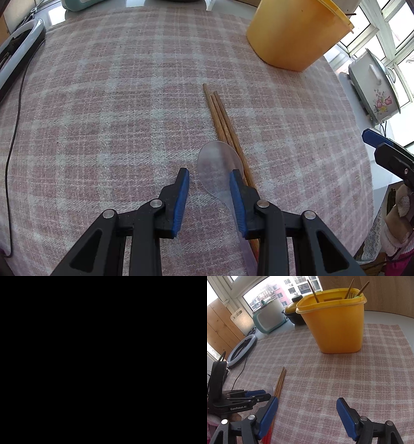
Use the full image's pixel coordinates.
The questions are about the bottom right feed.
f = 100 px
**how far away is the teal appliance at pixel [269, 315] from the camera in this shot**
About 17.5 inches.

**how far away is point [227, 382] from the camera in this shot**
About 14.9 inches.

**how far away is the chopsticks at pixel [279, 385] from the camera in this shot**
About 9.8 inches.

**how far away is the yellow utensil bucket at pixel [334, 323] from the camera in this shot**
About 7.0 inches.

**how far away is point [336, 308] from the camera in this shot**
About 5.9 inches.

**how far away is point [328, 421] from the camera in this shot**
About 6.3 inches.

